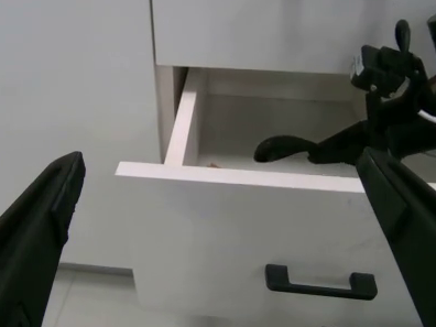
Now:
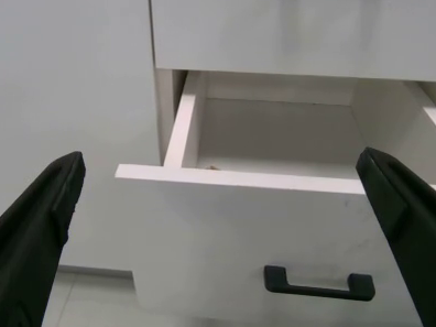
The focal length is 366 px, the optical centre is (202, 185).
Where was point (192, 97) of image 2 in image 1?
[193, 94]
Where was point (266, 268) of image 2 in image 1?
[268, 266]
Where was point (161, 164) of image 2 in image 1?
[161, 162]
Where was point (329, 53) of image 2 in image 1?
[332, 50]
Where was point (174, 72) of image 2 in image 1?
[175, 68]
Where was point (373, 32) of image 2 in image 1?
[377, 29]
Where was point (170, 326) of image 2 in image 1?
[170, 324]
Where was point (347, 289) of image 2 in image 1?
[349, 287]
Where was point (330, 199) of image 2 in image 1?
[333, 200]
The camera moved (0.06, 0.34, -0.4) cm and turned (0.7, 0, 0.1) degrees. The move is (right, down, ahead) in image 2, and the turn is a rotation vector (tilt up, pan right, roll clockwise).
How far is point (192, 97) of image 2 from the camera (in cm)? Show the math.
Same point in image 1: (193, 94)
Lens distortion: small
Corrected for the turn = (193, 94) rotated by (-0.7, 0, -0.1) degrees = (193, 99)
Parallax in y = 99 - 97 = 2 px, too small to triangulate
Depth by eye ≈ 44.2 cm
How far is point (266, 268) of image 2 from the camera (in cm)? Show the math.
Same point in image 1: (268, 266)
Lens distortion: small
Corrected for the turn = (268, 266) rotated by (-0.7, 0, -0.1) degrees = (268, 271)
Parallax in y = 271 - 268 = 3 px, too small to triangulate
Depth by eye ≈ 33.9 cm
